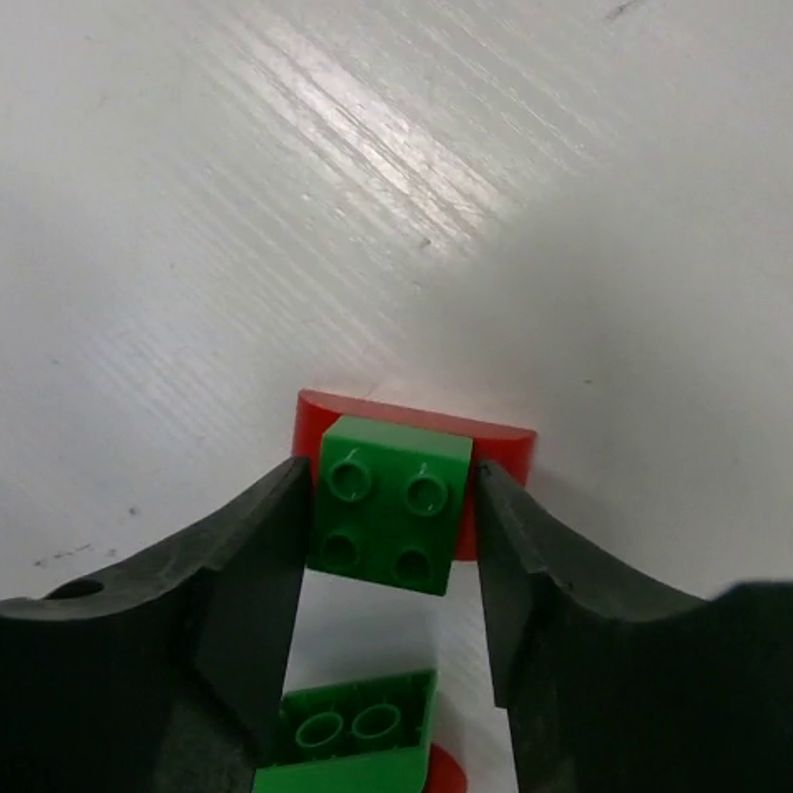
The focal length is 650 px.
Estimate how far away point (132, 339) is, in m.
0.176
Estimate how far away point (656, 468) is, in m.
0.166
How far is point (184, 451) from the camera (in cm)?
18.0
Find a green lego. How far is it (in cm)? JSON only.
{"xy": [390, 529], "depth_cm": 13.5}
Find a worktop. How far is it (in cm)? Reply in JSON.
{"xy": [121, 199], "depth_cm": 16.9}
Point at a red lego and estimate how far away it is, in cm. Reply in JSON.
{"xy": [501, 443], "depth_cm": 15.4}
